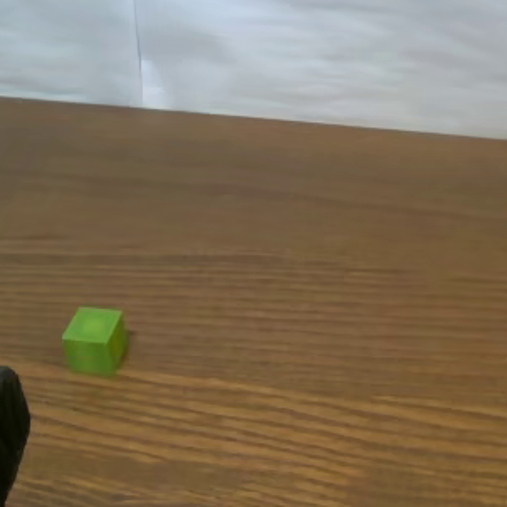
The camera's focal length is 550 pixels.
To grasp the green cube near (93, 339), the gripper must open about 3.6 centimetres.
